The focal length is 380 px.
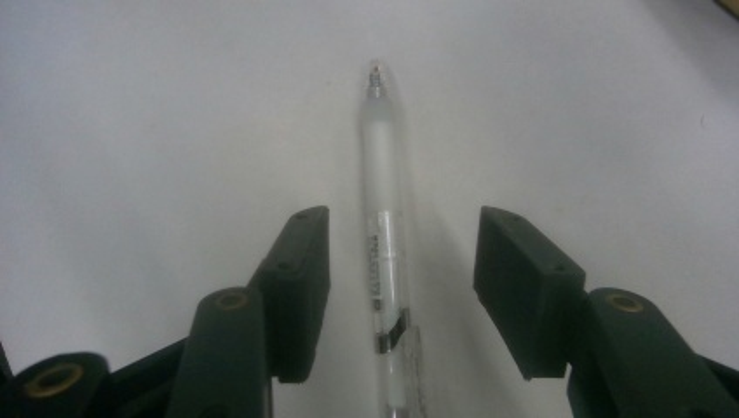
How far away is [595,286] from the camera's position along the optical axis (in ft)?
0.40

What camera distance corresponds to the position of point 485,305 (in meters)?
0.09

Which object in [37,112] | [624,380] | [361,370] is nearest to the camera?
[624,380]

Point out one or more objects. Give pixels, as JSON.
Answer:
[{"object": "clear white pen", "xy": [384, 227]}]

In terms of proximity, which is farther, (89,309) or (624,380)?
(89,309)

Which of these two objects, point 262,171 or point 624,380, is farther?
point 262,171

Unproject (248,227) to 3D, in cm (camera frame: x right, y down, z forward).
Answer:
(-4.2, 0.6, 13.2)

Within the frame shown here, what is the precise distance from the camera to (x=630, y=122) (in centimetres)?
13.0

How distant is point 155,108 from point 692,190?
0.19 m

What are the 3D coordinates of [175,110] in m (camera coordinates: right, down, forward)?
(-0.072, -0.037, 0.140)

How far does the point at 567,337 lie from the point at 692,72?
122mm

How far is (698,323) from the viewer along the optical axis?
119 millimetres

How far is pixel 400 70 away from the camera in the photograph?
138 mm

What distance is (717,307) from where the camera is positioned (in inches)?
4.70

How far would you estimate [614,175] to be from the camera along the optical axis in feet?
0.42

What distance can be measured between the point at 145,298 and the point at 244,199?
48mm

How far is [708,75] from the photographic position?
13.1 centimetres

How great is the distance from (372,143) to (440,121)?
26mm
